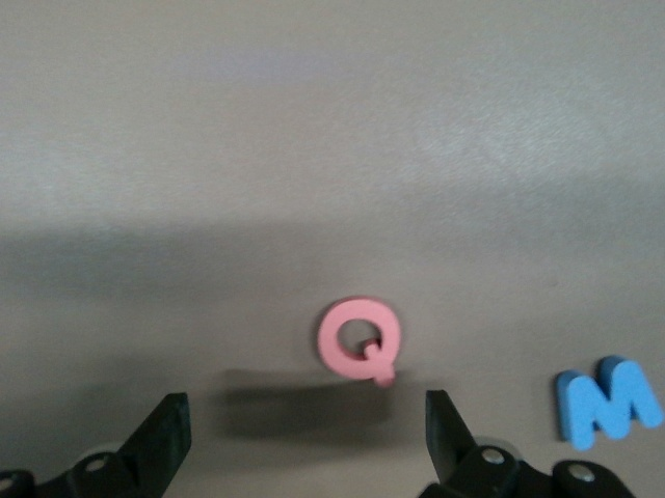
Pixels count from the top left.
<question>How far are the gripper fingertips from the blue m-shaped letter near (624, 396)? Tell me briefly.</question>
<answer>5.1 in from the fingertips.</answer>
